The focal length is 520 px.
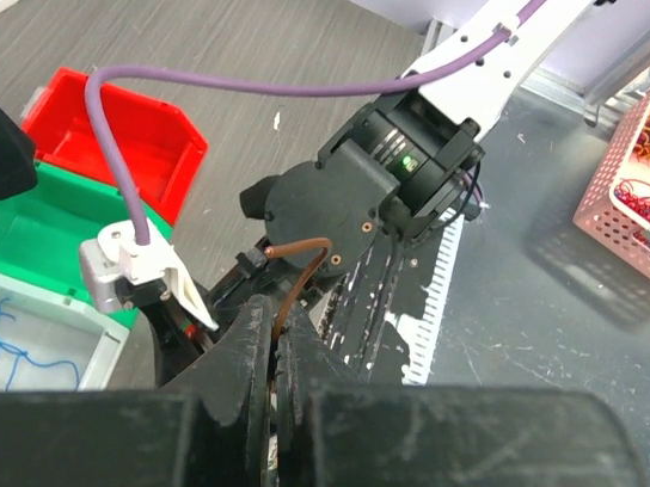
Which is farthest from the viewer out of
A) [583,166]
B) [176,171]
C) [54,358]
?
[583,166]

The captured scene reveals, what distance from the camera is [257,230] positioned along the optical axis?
62.4cm

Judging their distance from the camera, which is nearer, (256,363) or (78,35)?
(256,363)

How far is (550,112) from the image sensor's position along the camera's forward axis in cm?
85.5

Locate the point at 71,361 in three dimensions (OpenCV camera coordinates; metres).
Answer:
(-0.258, 0.120, 0.502)

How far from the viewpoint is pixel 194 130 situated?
1.957 ft

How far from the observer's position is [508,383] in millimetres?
638

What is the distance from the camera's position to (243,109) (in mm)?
690

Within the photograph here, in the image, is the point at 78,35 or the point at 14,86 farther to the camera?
the point at 78,35

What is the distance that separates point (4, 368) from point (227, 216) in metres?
0.288

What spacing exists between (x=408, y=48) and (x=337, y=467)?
868mm

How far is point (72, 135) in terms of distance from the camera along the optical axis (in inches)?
23.64

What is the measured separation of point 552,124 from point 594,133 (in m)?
0.077

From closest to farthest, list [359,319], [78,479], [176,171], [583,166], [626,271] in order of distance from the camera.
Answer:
[78,479] < [176,171] < [359,319] < [626,271] < [583,166]

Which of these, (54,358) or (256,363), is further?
(54,358)

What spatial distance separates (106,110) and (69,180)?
0.124 meters

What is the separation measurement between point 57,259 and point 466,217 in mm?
517

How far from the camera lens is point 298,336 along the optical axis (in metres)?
0.108

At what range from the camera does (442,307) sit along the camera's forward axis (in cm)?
65.5

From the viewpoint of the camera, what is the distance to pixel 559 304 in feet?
2.323

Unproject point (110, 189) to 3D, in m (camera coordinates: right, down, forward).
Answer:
(-0.218, -0.055, 0.505)

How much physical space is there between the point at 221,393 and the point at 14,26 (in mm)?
749

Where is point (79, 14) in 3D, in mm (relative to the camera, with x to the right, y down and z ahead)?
(-336, -313, 675)
